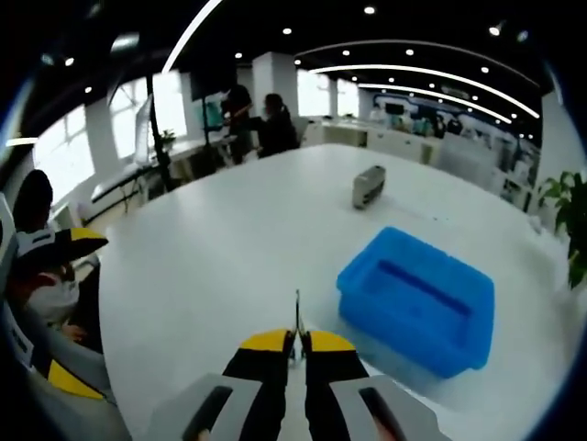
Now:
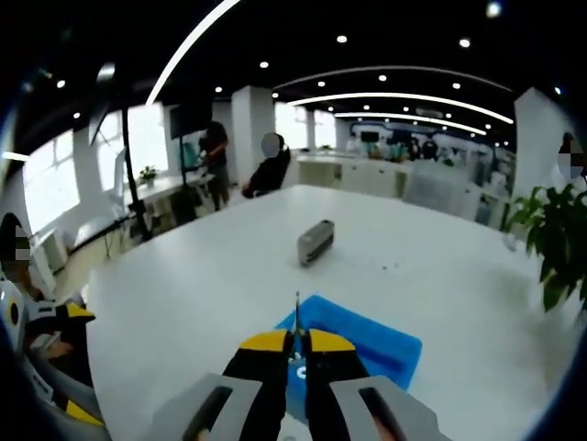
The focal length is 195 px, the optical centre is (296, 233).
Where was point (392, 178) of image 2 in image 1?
[418, 150]
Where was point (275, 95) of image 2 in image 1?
[298, 61]
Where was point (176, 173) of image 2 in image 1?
[196, 135]
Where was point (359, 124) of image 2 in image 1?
[382, 96]
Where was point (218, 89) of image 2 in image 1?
[238, 55]
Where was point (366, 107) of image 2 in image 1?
[391, 79]
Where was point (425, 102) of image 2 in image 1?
[451, 81]
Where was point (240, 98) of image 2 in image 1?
[261, 64]
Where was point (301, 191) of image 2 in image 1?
[335, 147]
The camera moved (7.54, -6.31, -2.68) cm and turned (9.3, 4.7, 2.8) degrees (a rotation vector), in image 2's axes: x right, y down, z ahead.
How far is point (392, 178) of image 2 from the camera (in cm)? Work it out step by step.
In image 1: (418, 150)
Lens distortion: too large to triangulate
Estimated depth ≈ 214.3 cm
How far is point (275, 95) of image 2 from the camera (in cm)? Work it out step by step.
In image 1: (298, 61)
Lens distortion: too large to triangulate
Estimated depth ≈ 379.3 cm
